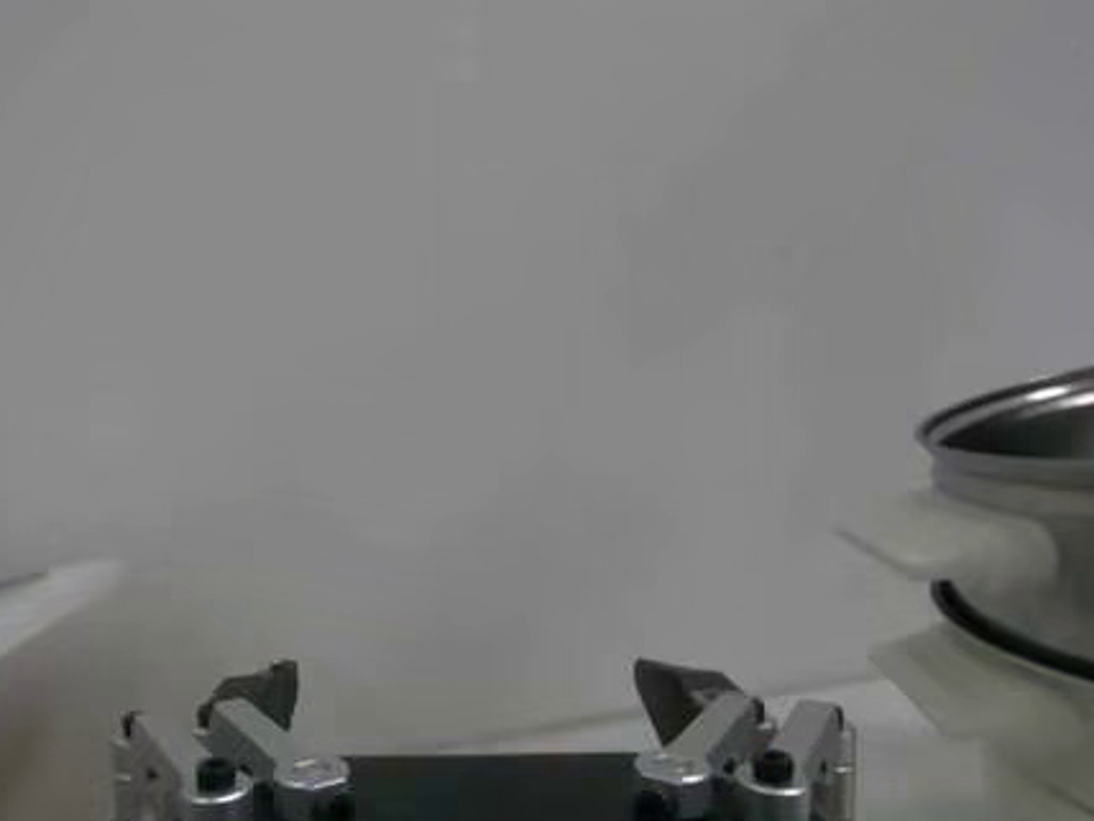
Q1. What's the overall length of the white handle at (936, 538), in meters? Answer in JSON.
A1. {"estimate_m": 0.071}

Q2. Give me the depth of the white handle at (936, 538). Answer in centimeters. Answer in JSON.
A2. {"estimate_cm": 30.2}

